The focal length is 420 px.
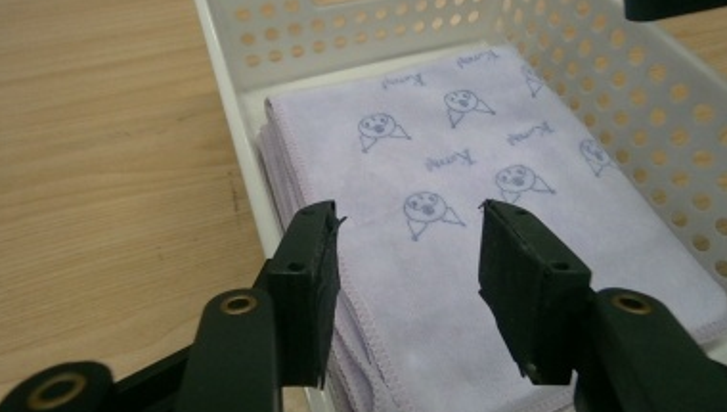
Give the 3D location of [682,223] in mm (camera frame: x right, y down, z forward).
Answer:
(164, 9, 211)

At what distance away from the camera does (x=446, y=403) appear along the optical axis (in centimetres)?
15.7

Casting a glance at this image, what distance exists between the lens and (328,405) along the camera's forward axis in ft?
0.32

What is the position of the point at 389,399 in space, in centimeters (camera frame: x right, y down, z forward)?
(1.0, 7.1, 15.2)

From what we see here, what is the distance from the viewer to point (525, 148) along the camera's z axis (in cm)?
22.6

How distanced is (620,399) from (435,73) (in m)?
0.22

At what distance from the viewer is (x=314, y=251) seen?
0.269 feet

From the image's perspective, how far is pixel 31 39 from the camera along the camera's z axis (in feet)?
1.02

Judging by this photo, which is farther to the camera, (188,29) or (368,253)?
(188,29)

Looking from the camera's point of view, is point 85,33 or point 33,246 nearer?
point 33,246

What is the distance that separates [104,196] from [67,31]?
0.17 metres

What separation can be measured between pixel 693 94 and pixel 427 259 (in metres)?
0.15

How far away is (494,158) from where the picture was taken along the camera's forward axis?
0.22 meters

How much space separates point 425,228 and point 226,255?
0.343ft

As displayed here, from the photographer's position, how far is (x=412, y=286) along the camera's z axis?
0.18 meters

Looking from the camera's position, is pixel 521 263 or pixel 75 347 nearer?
pixel 521 263

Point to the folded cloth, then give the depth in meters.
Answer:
(458, 202), 0.207 meters

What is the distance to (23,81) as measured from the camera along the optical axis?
0.29 metres
